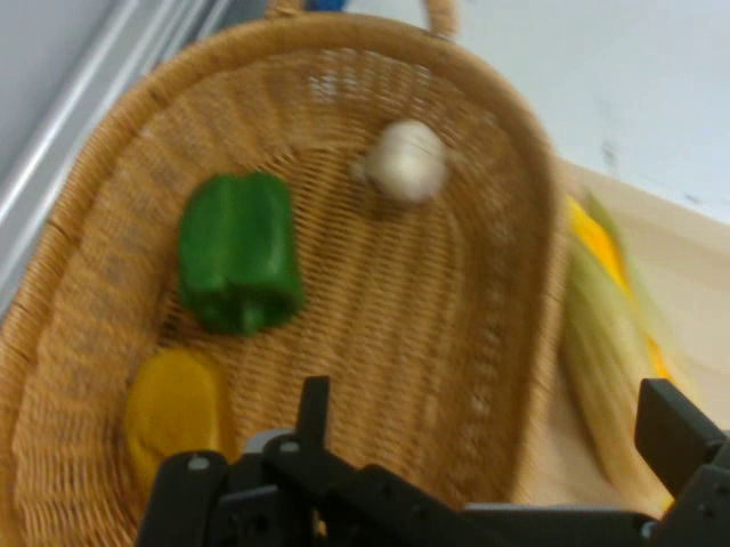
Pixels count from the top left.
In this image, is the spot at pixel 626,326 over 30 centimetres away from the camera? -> yes
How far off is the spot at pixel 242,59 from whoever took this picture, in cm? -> 40.7 centimetres
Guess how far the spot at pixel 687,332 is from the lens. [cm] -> 38.9 centimetres
